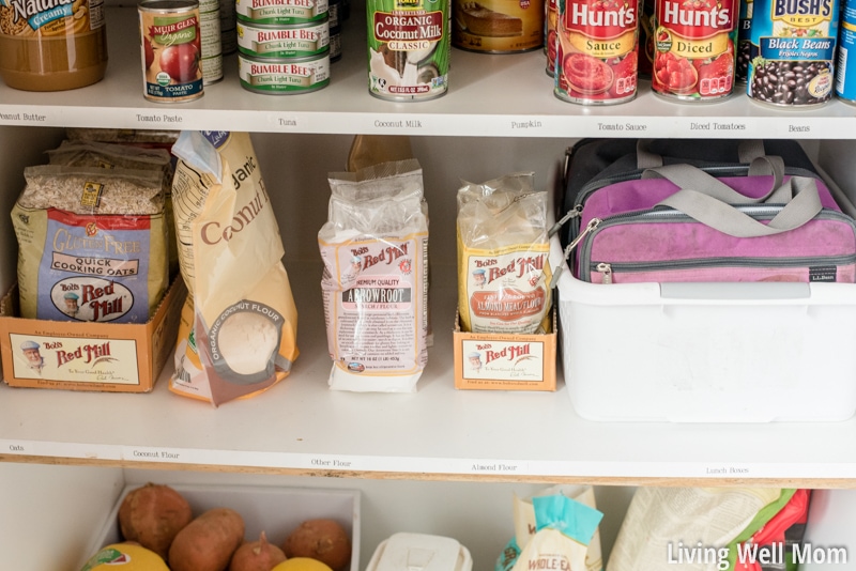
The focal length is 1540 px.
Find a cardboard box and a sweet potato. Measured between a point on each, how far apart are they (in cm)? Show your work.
Cardboard box: at (504, 359), depth ≈ 141.3 cm
Sweet potato: at (153, 517), depth ≈ 169.0 cm
Gap across the image ≈ 41.6 cm
Depth gap = 169.0 - 141.3 = 27.7 cm
Straight-line distance = √(gap across the image² + depth gap²) = √(41.6² + 27.7²) = 50.0 cm
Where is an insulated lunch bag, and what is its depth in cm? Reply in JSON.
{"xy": [662, 152], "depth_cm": 147.2}
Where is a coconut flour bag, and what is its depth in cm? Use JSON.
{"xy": [229, 273], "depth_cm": 139.4}
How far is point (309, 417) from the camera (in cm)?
140.6
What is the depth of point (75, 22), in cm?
132.2
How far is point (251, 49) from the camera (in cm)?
132.5
